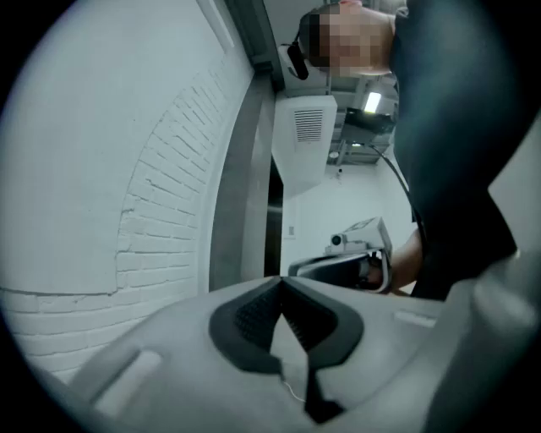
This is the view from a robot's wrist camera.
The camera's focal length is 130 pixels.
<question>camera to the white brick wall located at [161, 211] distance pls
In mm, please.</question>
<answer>Close to 405 millimeters.</answer>
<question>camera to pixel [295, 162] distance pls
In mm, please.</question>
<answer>Close to 2529 millimeters.</answer>
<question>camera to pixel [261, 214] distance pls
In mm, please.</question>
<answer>Close to 902 millimeters.</answer>
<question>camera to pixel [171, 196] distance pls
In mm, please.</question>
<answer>Close to 449 millimeters.</answer>
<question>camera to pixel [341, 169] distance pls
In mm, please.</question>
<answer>Close to 3481 millimeters.</answer>
